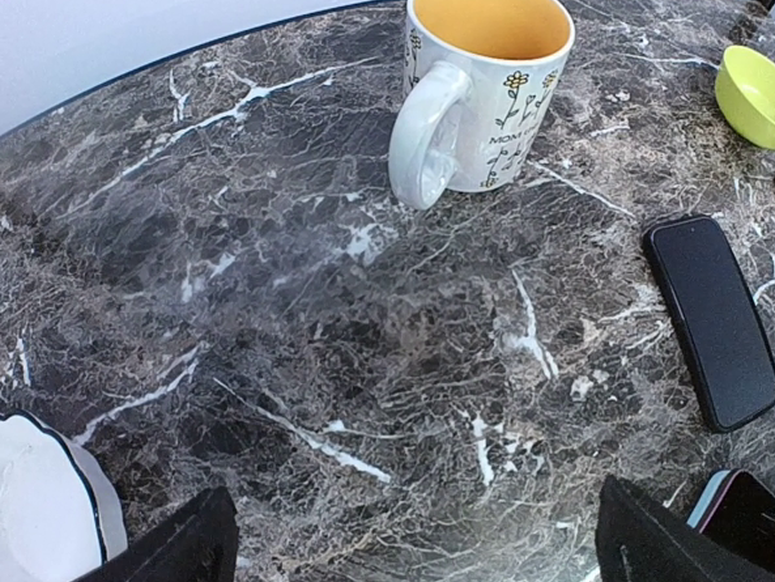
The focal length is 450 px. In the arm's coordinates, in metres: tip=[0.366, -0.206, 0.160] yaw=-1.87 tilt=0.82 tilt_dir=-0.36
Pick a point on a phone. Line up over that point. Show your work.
Phone: at (719, 327)
Spot straight below the gripper: (400, 483)
Error right in the image ≈ 0.214 m
Error up in the image ≈ 0.079 m
Image right, in the arm's axes = (cos(yaw), sin(yaw)) = (cos(-1.87), sin(-1.87)) = (-0.295, -0.956)
Image up, in the arm's axes = (-sin(yaw), cos(yaw)) = (0.956, -0.295)
Move = error right × image right + error up × image up = 0.214 × (-0.295, -0.956) + 0.079 × (0.956, -0.295) = (0.012, -0.228) m
Target = tip + move = (0.366, -0.206) + (0.012, -0.228) = (0.378, -0.434) m
Distance to move = √(0.012² + (-0.228)²) = 0.228 m
Lined up to begin with (within 0.02 m)? 0.228 ≥ 0.02, so no
